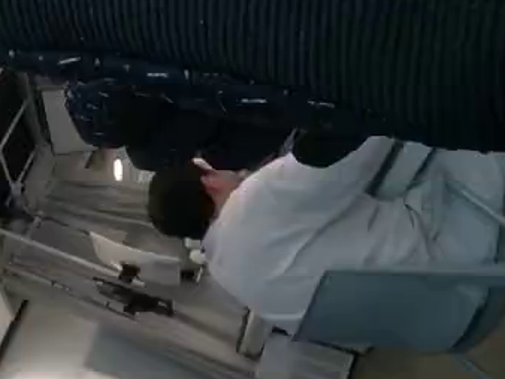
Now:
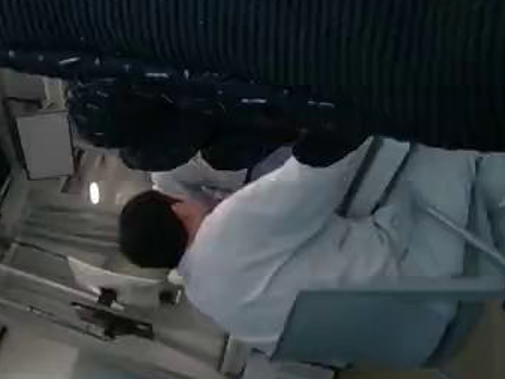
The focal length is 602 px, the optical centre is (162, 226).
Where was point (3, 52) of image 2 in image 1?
on the gripper
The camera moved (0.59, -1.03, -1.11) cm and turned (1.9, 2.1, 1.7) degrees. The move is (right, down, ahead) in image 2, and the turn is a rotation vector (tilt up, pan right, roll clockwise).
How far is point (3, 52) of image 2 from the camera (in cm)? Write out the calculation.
Same point in image 1: it moves with the camera, so can't triangulate
Estimated depth ≈ 9.9 cm
